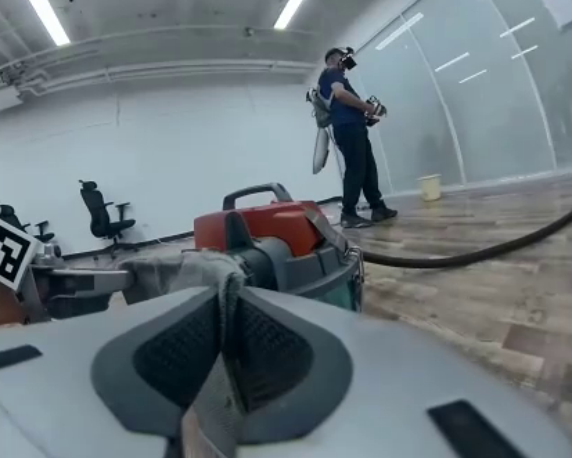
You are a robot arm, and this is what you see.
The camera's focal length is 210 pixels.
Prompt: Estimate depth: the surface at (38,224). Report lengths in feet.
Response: 6.2

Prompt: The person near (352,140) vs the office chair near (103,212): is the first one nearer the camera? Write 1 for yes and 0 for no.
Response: 1

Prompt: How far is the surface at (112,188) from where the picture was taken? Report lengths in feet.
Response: 8.2

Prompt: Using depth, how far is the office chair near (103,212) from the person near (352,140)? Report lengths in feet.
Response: 10.4

